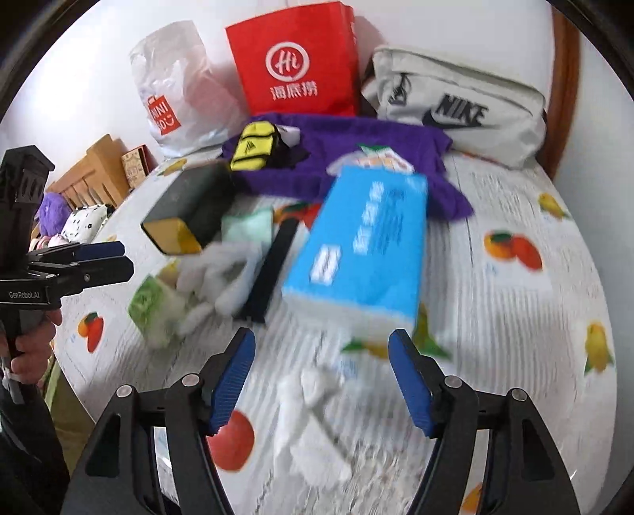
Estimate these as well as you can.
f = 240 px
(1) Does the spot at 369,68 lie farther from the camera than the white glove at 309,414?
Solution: yes
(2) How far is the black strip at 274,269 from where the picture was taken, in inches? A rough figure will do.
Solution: 9
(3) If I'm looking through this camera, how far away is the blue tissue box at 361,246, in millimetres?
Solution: 163
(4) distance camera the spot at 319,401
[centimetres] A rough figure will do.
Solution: 16
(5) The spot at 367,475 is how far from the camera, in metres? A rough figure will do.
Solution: 0.12
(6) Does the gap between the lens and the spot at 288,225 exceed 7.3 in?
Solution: yes
